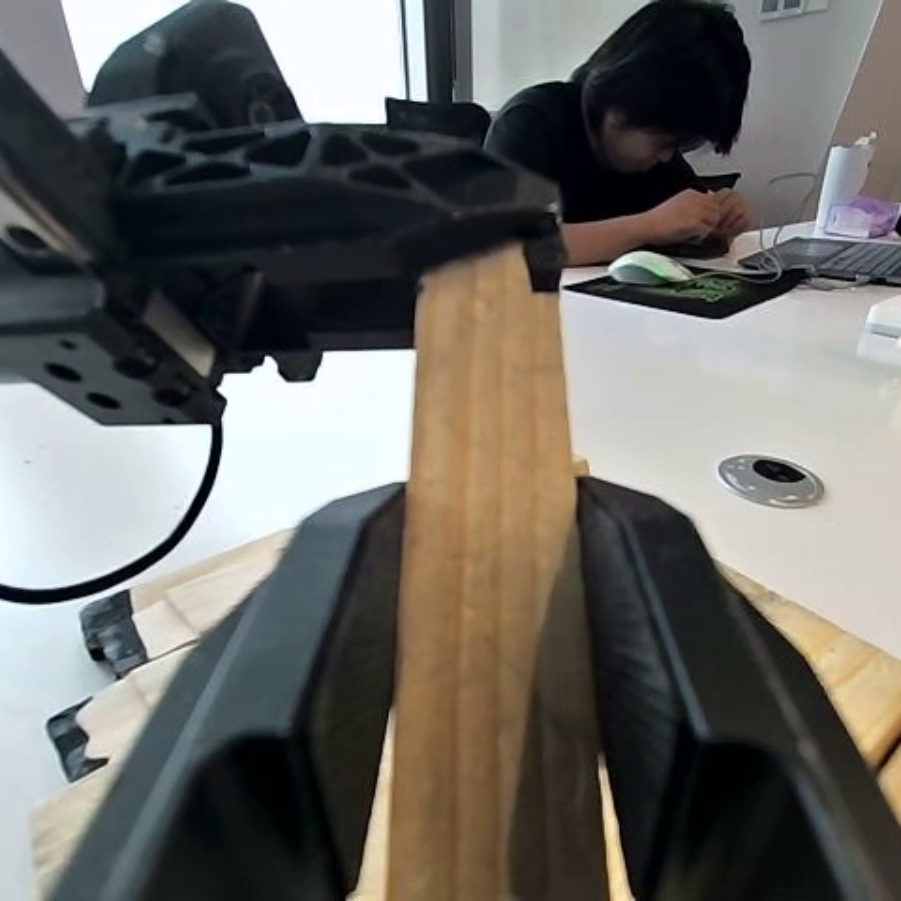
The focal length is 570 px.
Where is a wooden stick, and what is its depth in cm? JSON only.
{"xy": [494, 787], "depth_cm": 7.4}
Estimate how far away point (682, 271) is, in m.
0.823
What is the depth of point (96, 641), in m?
0.222
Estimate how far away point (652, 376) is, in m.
0.505
